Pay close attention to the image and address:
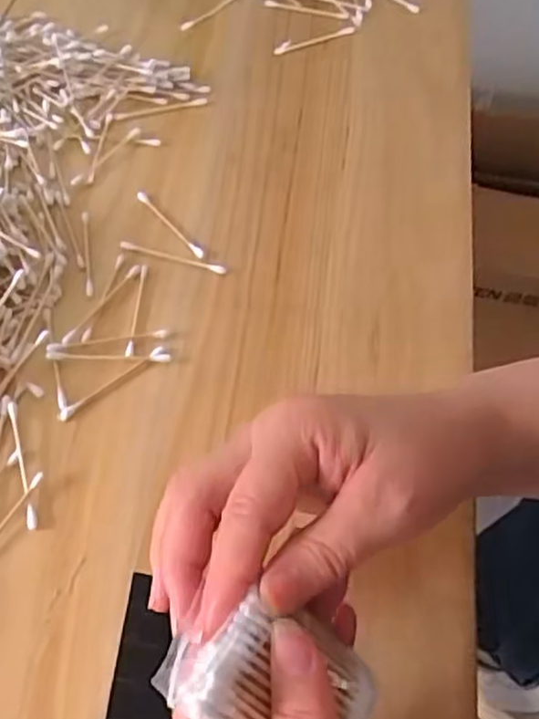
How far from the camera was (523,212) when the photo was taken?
2.465ft

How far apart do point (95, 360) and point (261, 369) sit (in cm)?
9.5

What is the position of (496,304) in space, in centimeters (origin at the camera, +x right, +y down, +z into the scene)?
(22.7, -5.6, 78.6)

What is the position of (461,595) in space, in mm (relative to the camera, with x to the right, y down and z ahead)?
(83, 108, 339)

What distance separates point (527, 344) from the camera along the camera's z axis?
794mm

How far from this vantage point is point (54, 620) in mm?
313

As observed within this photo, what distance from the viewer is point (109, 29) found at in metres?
0.580

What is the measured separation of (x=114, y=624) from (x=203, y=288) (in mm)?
208

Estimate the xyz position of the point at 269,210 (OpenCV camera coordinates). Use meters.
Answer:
(-0.005, -0.100, 0.481)

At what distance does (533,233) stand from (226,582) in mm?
622

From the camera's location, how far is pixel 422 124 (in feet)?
1.769

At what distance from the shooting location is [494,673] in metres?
0.727

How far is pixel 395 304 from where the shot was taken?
0.432 metres

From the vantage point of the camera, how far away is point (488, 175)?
829mm

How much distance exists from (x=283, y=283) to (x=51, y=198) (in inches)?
6.75

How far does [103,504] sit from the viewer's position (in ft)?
1.153

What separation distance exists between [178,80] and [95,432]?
314 millimetres
